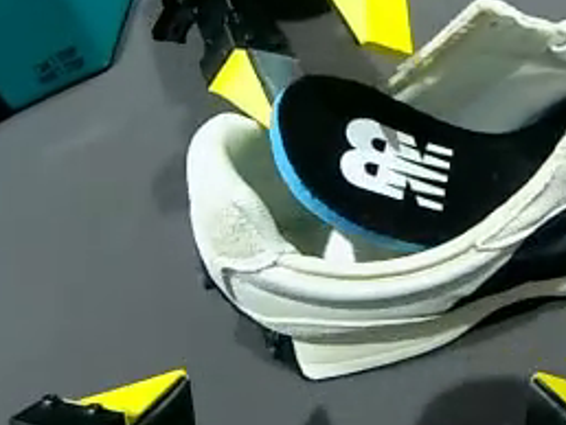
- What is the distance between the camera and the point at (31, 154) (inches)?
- 14.5 in
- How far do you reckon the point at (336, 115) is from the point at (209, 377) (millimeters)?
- 148 mm
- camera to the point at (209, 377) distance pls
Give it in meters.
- 0.224 m
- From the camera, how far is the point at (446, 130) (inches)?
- 6.6 in
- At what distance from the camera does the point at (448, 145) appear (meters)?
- 0.164 m
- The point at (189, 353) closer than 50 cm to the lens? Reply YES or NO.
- YES
